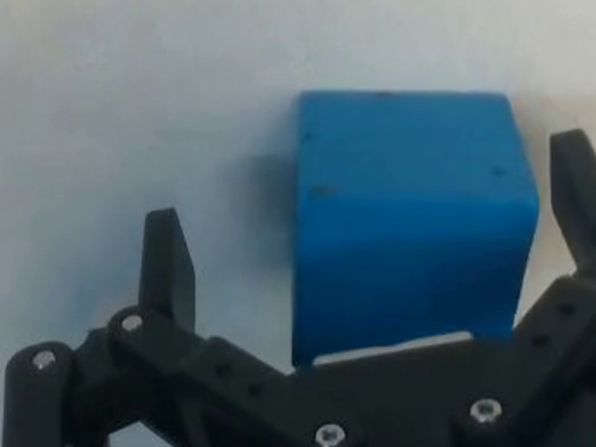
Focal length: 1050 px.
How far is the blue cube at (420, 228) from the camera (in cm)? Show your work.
Actual size ≈ 4.9 cm
Opposite edges: (294, 228), (536, 228)
Size in pixels = 536 − 294 = 242 px
Depth = focal length × actual size ÷ size in pixels = 1050 × 4.9 ÷ 242 = 21.3 cm
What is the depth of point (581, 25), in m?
0.242
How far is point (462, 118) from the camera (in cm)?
24.1
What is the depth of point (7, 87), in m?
0.258
